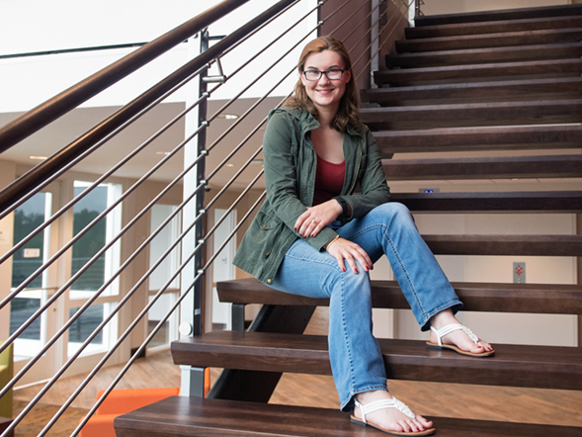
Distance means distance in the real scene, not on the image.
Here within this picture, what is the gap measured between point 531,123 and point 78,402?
5701 mm

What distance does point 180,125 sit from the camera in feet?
14.5

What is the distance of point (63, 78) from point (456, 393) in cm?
564

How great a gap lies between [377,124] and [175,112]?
1.32 meters

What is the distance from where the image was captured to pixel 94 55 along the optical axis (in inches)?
130

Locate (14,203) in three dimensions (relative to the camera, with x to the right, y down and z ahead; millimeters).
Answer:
(-451, -25, 1032)

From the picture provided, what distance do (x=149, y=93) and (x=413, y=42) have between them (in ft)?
8.97

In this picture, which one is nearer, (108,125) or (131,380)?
(108,125)

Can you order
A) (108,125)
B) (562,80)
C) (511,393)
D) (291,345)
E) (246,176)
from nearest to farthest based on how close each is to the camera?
(108,125) → (291,345) → (562,80) → (511,393) → (246,176)

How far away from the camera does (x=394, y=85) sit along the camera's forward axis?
345cm

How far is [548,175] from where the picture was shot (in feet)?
7.87

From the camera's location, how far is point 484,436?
1.28 meters

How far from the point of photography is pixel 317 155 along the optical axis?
182 cm

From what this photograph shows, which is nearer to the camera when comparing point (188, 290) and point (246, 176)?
point (188, 290)

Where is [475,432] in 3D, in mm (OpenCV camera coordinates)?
(375, 434, 1308)

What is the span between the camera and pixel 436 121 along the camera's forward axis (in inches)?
113

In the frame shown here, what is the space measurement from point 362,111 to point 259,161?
392cm

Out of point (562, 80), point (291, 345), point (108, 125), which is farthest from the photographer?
point (562, 80)

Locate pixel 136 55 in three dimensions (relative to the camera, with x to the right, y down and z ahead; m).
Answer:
(-0.34, -0.36, 1.38)

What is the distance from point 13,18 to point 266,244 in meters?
2.60

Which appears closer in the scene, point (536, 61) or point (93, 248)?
point (536, 61)

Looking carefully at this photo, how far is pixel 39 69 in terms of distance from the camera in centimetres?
342

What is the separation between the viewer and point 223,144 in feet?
17.2
